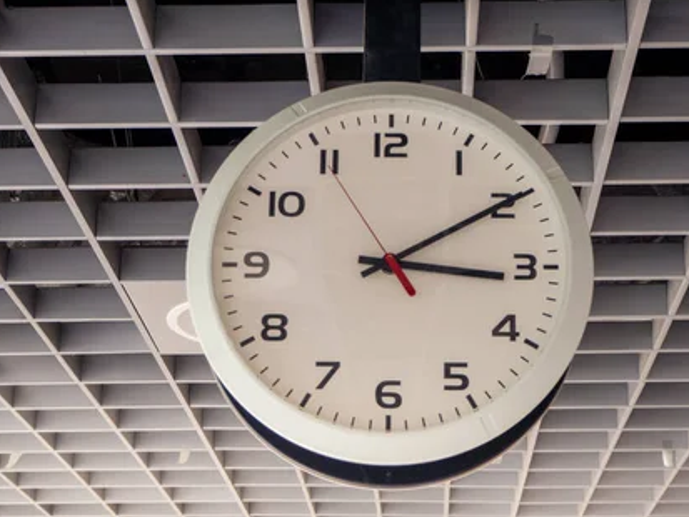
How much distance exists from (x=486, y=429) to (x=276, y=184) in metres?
0.49

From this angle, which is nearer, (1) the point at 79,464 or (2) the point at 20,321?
(2) the point at 20,321

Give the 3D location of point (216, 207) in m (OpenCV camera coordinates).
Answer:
(-0.20, -0.08, 1.63)

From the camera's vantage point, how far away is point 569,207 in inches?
63.3

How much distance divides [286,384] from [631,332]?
2.63 metres

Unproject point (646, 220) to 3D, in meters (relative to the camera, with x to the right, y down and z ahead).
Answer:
(0.92, -0.11, 3.19)

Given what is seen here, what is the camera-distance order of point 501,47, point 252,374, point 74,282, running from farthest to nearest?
point 74,282 > point 501,47 > point 252,374

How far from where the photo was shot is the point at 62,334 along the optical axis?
13.3ft

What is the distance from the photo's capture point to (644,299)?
3669 mm

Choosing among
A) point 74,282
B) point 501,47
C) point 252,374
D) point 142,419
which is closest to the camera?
point 252,374

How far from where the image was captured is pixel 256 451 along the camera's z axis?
197 inches

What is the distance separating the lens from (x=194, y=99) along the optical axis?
8.98 feet

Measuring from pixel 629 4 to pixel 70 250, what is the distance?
203 centimetres

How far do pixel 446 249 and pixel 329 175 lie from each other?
0.71ft

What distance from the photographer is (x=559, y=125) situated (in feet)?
9.71

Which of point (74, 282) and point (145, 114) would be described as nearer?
point (145, 114)

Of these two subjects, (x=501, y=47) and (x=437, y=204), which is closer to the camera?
(x=437, y=204)

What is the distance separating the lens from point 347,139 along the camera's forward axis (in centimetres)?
166

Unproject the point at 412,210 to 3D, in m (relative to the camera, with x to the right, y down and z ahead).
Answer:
(0.11, -0.07, 1.62)

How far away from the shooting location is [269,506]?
223 inches

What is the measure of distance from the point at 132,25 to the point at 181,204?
84cm

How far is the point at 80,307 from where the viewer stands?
3.79 m

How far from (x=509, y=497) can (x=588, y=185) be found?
2.89 metres
